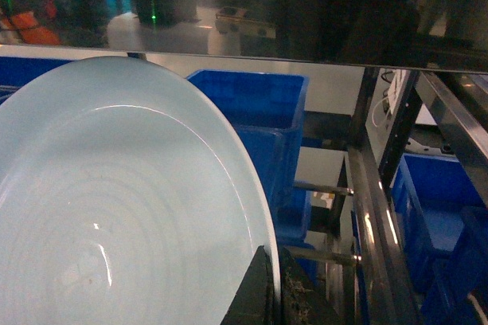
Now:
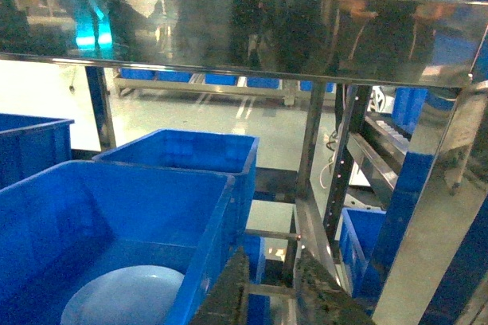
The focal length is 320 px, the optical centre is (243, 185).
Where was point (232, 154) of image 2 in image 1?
[277, 96]
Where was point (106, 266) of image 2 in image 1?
hidden
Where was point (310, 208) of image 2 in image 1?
[364, 158]
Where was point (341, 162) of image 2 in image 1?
[406, 105]
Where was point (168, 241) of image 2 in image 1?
hidden
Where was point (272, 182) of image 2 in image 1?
[322, 126]
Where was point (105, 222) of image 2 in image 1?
hidden
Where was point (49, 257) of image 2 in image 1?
hidden
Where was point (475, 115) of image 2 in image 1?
out of view
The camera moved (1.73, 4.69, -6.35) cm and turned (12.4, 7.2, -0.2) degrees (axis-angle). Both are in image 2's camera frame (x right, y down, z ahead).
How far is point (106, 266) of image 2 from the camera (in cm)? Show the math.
Match in image 1: hidden, so can't triangulate
Depth ≈ 57.0 cm
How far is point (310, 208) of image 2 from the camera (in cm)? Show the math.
Match in image 1: (364, 158)
Lens distortion: small
Corrected for the turn = (364, 158) rotated by (-12.4, -7.2, 0.2) degrees = (320, 228)
Shift in y = 228 - 208 = 20 px
Pixels from centre = 228 - 185 = 43 px
Depth = (focal length * move down - pixels from centre * move ahead) / shift = (320 * 4.69 - 43 * (-6.35)) / 20 = (1500.8 - (-273.05)) / 20 = 1773.85 / 20 = 88.7 cm
